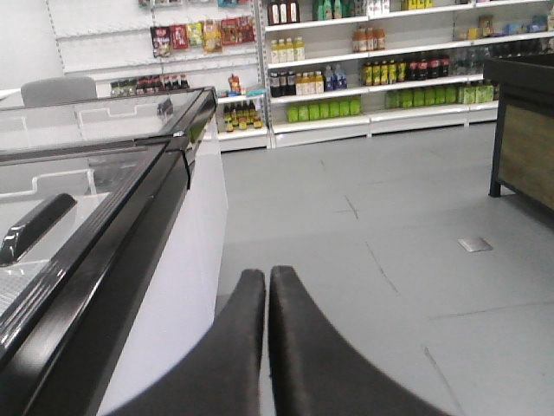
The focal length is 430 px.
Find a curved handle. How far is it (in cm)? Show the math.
Location: (23, 234)
Edge pixels: (22, 218), (41, 236)
Size in the image = √((41 − 22)² + (236 − 218)²) = 26 px
Actual size ≈ 2.9 cm
Depth = focal length × actual size / size in the image = 430 × 2.9 / 26 = 48.0 cm
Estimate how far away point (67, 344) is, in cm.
31.6
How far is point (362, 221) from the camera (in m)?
2.37
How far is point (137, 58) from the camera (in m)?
4.07
